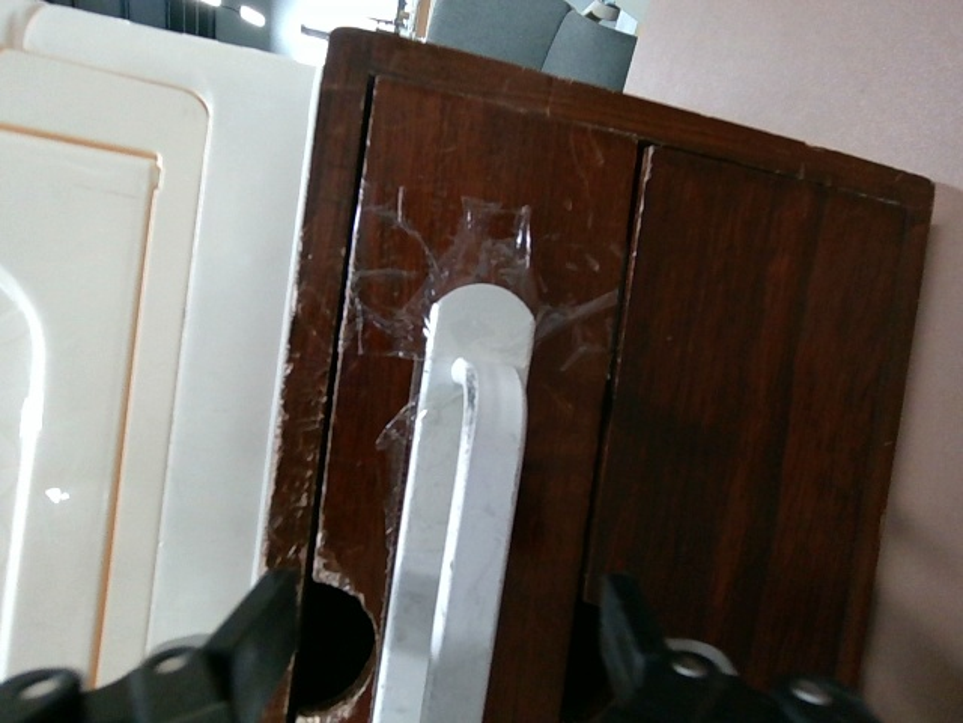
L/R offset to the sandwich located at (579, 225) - no sandwich visible
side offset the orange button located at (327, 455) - no orange button in view
